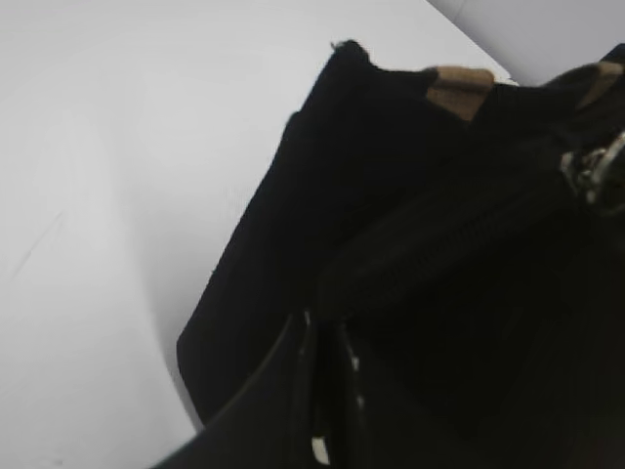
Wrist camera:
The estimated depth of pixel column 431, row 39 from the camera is 24.5 inches.
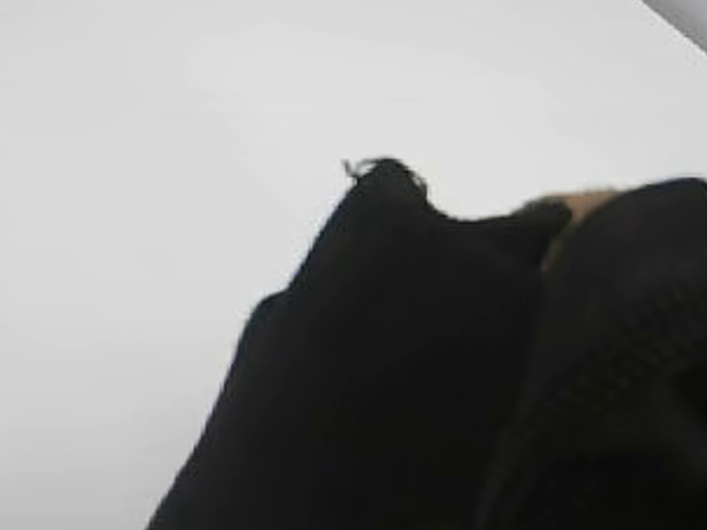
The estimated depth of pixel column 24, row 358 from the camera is 13.2 inches.
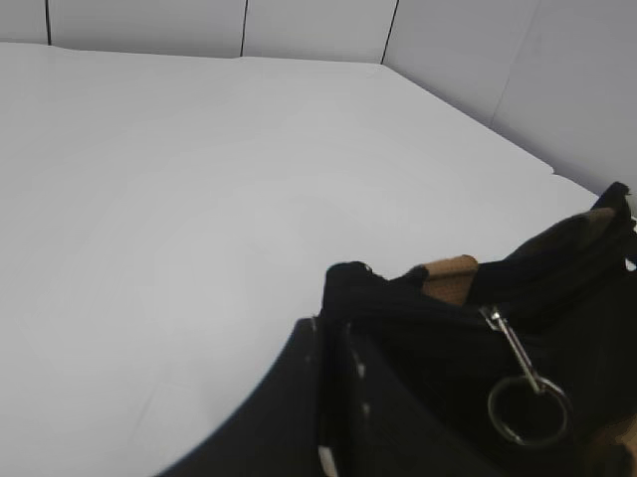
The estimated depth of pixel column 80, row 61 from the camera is 29.9 inches.
